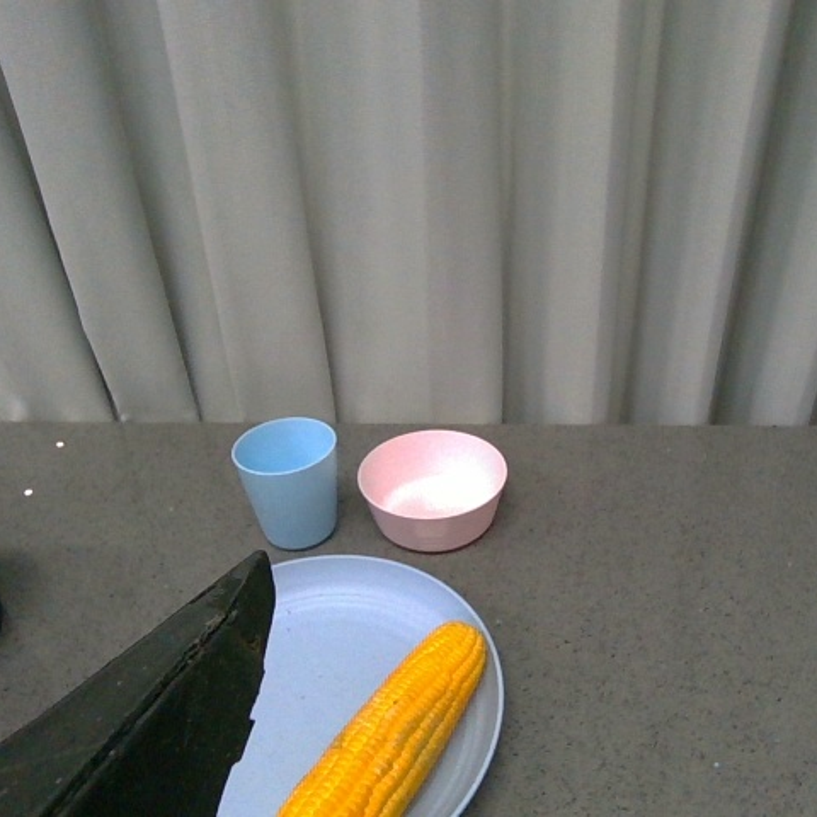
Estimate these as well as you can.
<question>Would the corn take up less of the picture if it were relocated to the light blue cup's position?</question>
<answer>yes</answer>
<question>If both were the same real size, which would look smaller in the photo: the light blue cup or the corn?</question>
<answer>the light blue cup</answer>
